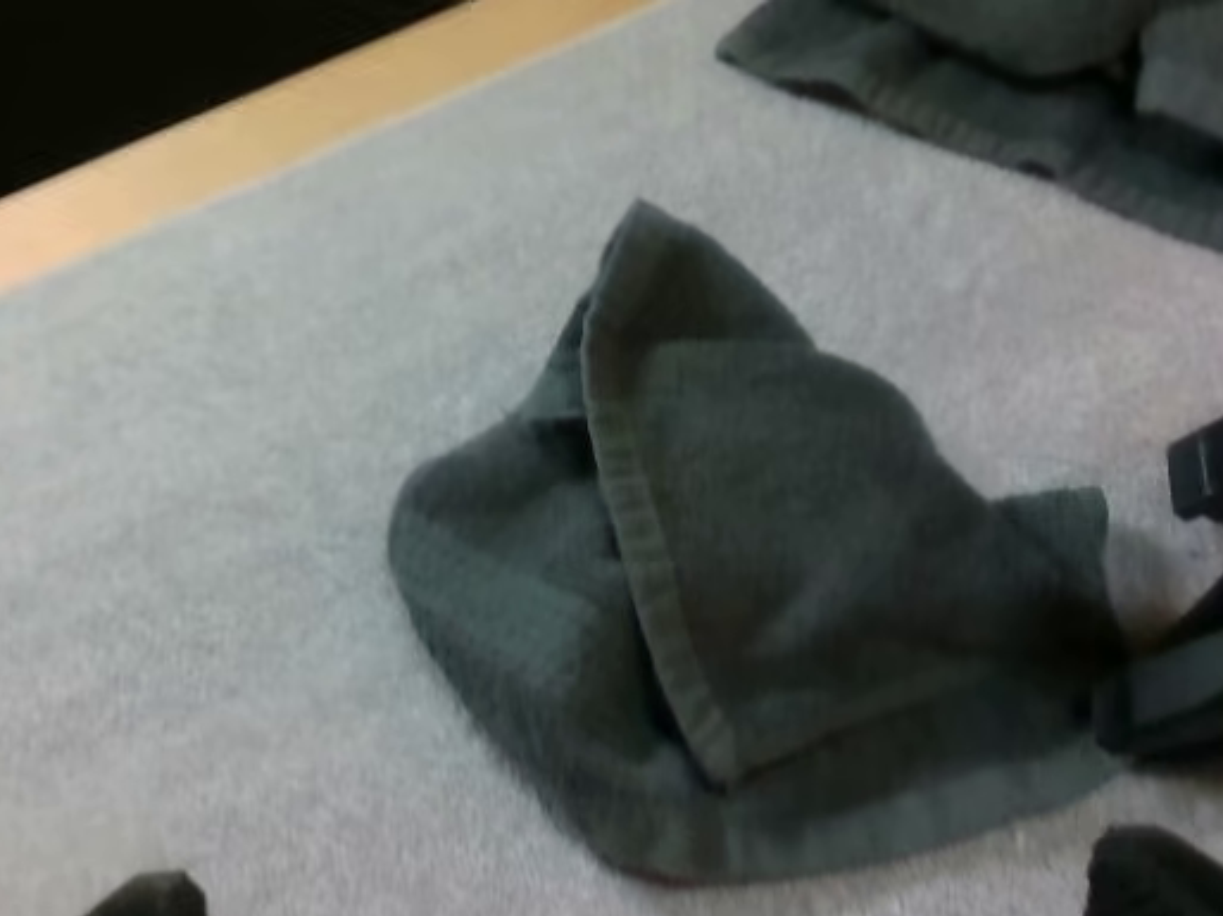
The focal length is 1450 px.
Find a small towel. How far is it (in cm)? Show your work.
Pixel: (762, 648)
Edges: (484, 436), (1049, 806)
Size in pixels = √((1049 - 484)² + (806 - 436)²) = 675 px
Physical size ≈ 19.6 cm
Depth = focal length × physical size / size in pixels = 1450 × 19.6 / 675 = 42.1 cm
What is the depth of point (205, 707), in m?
0.460
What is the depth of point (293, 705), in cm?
45.5
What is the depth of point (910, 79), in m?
0.555
